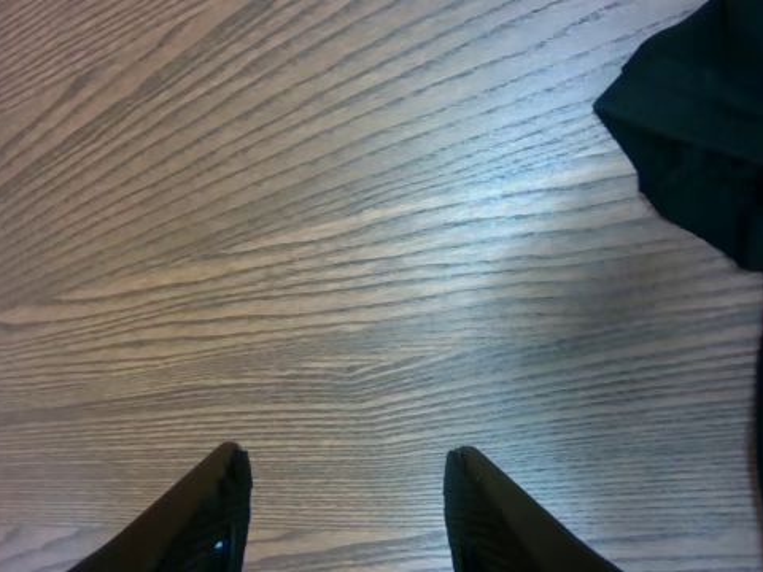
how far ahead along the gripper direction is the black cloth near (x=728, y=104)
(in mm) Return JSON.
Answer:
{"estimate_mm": 107}
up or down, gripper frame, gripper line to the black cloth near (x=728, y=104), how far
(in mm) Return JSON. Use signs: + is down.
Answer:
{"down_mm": -55}
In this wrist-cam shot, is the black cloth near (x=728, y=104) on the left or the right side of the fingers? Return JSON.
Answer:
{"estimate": "right"}
